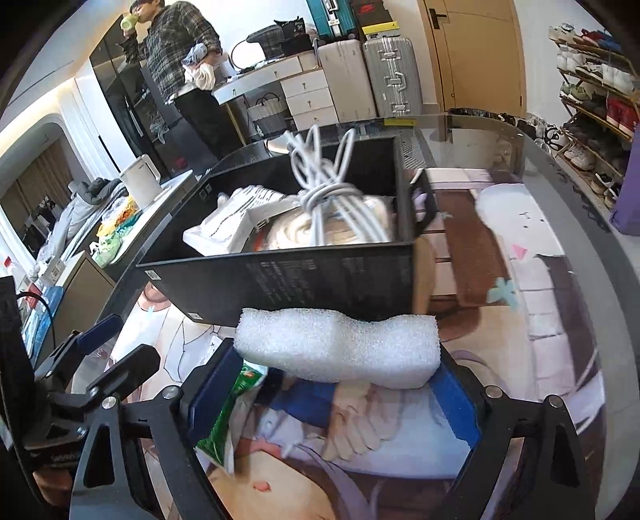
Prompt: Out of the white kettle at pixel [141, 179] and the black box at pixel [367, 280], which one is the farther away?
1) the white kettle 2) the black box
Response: 1

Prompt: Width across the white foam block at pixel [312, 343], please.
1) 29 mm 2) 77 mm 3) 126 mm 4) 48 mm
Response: 1

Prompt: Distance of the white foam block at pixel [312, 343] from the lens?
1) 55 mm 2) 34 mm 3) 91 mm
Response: 3

